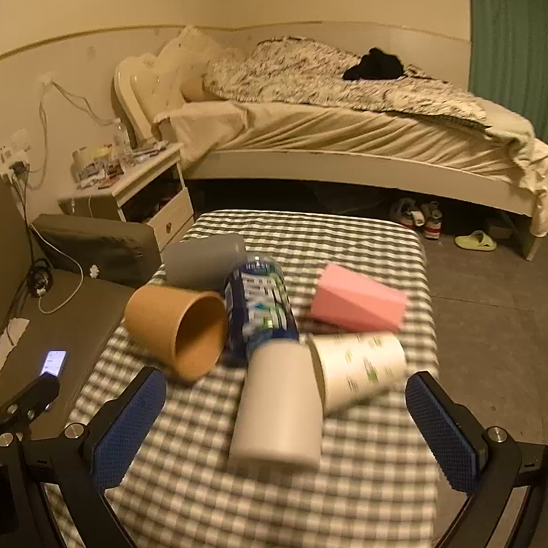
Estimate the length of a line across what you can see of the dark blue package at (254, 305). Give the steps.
Physical size ~ 6.2 cm
Edge pixels: (227, 312), (287, 297)
Size in the image = sqrt((287 - 227)**2 + (312 - 297)**2) = 62 px
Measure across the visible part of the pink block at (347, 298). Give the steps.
Physical size ~ 9.3 cm
Edge pixels: (316, 288), (403, 317)
Size in the image = sqrt((403 - 316)**2 + (317 - 288)**2) = 92 px
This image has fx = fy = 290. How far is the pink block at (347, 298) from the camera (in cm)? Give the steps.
Distance from the camera = focal length * physical size / size in the image = 290 * 9.3 / 92 = 29.3 cm
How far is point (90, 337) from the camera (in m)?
0.58
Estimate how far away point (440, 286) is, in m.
1.04
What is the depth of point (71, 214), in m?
0.88
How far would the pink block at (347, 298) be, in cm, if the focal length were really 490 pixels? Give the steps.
Distance from the camera = focal length * physical size / size in the image = 490 * 9.3 / 92 = 49.5 cm
